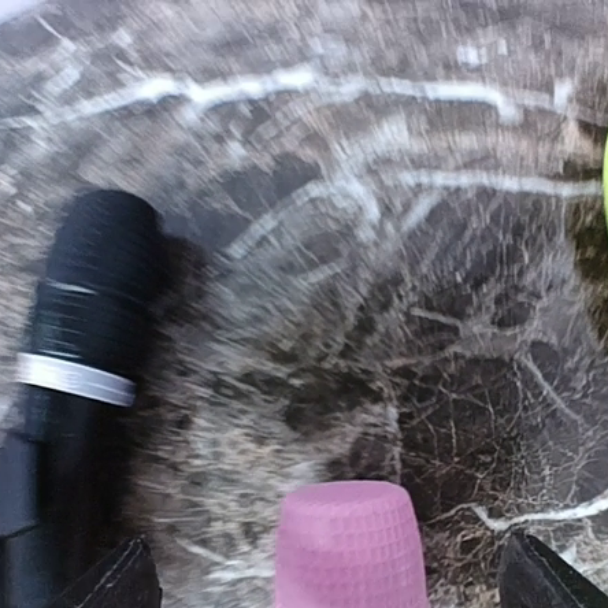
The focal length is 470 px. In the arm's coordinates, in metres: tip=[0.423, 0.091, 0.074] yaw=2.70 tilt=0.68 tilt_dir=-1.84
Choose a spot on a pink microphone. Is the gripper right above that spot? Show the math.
Pink microphone: at (351, 599)
Spot straight below the gripper: (340, 548)
Offset right in the image ~ 0.002 m
Offset up in the image ~ -0.014 m
Image right, in the arm's axes = (cos(yaw), sin(yaw)) = (cos(2.70), sin(2.70)) = (-0.904, 0.427)
Image up, in the arm's axes = (-sin(yaw), cos(yaw)) = (-0.427, -0.904)
Move = offset right * image right + offset up * image up = 0.002 * (-0.904, 0.427) + (-0.014) * (-0.427, -0.904) = (0.004, 0.014) m
New position = tip + move = (0.423, 0.091) + (0.004, 0.014) = (0.427, 0.105) m
Length of the move = sqrt(0.004**2 + 0.014**2) = 0.015 m
Lined up (within 0.02 m)? 0.015 < 0.02, so yes
